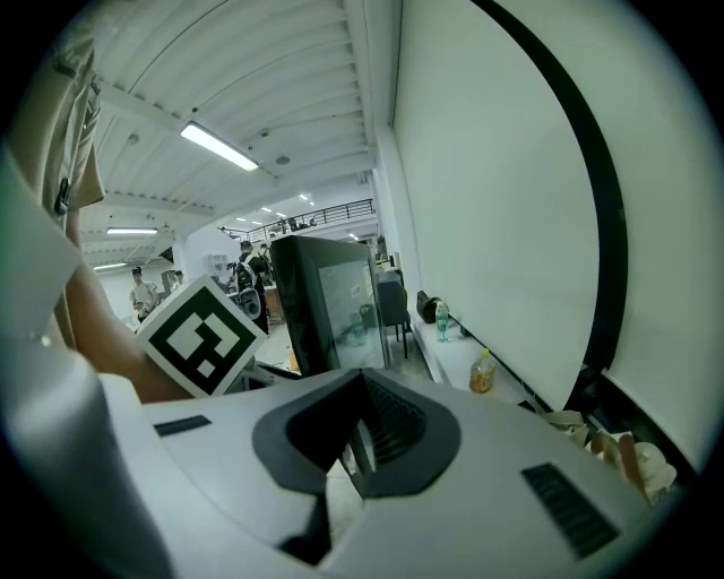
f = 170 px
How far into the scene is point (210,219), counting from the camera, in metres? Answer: 3.17 metres
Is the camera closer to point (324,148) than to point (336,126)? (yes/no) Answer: No
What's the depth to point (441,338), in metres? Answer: 1.05 metres
